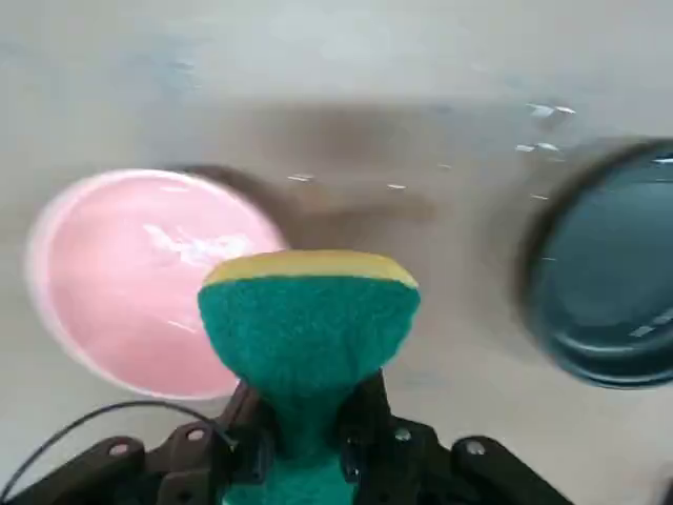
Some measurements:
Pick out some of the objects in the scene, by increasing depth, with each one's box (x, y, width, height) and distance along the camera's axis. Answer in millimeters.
pink bowl: [27, 169, 259, 230]; 240 mm
dark teal bowl: [523, 141, 150, 247]; 273 mm

